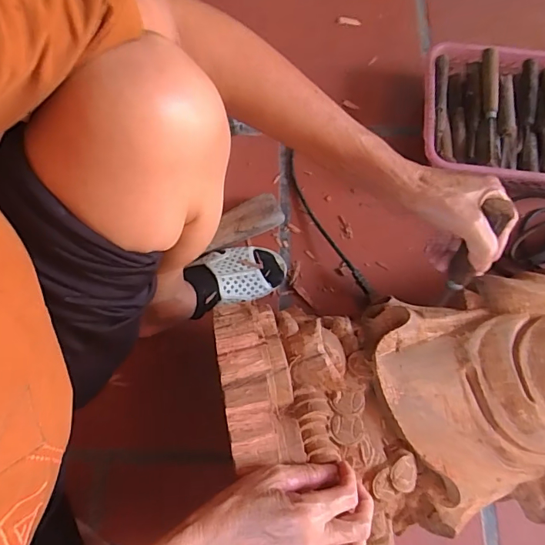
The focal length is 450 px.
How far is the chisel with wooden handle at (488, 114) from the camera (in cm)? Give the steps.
Edge pixels: (490, 47), (490, 165)
Actual size ≈ 18.3 cm
Size in the image = 165 - 47 = 118 px
Depth = focal length · actual size / size in the image = 450 · 18.3 / 118 = 69.8 cm
